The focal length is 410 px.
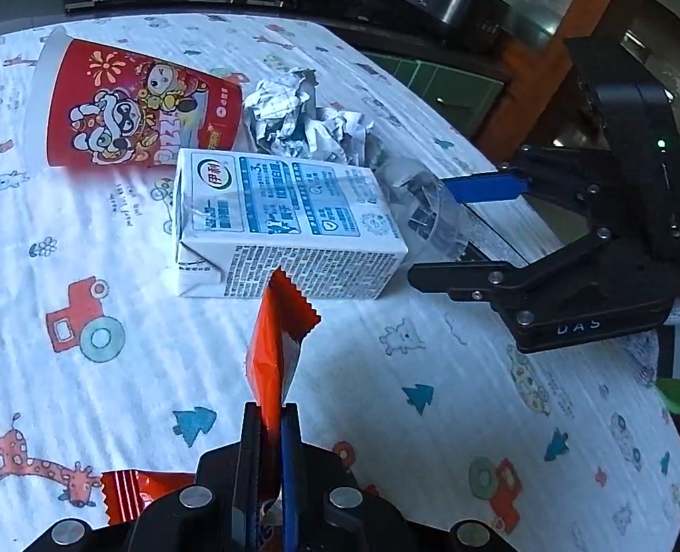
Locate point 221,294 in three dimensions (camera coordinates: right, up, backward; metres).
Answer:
(-0.055, -0.008, -0.186)

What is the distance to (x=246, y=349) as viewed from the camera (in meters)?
0.178

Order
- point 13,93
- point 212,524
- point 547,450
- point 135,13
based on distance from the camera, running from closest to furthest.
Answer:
point 212,524 < point 547,450 < point 13,93 < point 135,13

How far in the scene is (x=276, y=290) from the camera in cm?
12.8

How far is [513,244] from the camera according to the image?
1.077ft

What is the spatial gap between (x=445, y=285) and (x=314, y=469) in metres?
0.132

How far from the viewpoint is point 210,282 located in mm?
176

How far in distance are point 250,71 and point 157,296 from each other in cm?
28.0

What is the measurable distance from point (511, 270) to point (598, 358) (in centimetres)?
18.5

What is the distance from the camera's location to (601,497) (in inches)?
7.95

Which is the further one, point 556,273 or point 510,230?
point 510,230

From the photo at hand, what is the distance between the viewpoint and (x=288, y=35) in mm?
478

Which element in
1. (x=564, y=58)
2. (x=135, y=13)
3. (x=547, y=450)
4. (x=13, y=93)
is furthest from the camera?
(x=564, y=58)

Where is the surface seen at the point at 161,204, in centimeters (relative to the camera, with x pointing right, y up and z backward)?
(-9.8, 4.2, -21.2)

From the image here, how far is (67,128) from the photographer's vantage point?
162mm

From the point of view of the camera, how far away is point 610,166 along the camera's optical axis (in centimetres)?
19.7

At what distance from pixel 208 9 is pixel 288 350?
0.614 meters

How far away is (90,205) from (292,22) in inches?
19.02

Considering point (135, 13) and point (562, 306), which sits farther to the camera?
point (135, 13)

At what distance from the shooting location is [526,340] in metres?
0.164

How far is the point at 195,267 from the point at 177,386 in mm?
50

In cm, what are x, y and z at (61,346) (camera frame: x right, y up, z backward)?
(-11.6, -2.8, -14.3)

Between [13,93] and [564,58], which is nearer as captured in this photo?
[13,93]
